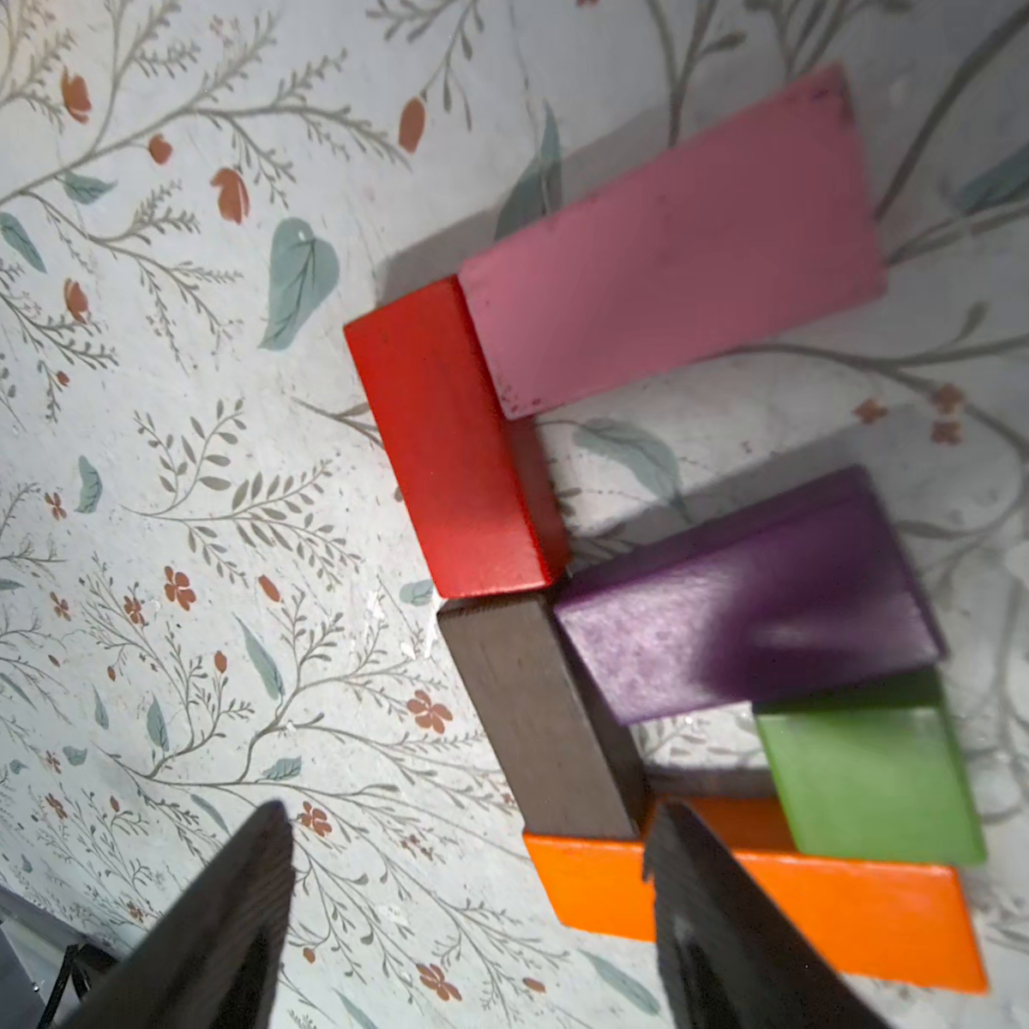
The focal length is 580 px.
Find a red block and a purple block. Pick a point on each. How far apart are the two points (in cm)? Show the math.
Red block: at (466, 459), depth ≈ 11.8 cm
Purple block: at (775, 605), depth ≈ 10.1 cm
Difference in the image plane ≈ 6.0 cm
Depth difference = 11.8 - 10.1 = 1.7 cm
Total distance = sqrt(difference in the image plane^2 + depth difference^2) = sqrt(6.0^2 + 1.7^2) = 6.2 cm
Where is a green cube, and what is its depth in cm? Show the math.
Location: (861, 748)
Opposite edges: (850, 688), (887, 860)
Apparent size = sqrt((887 - 850)^2 + (860 - 688)^2) = 176 px
Real size ≈ 3.3 cm
Depth = focal length * real size / apparent size = 580 * 3.3 / 176 = 10.9 cm
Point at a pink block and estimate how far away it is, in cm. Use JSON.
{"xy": [724, 244], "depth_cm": 8.4}
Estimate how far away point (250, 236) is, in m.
0.14
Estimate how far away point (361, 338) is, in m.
0.12
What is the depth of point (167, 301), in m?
0.16
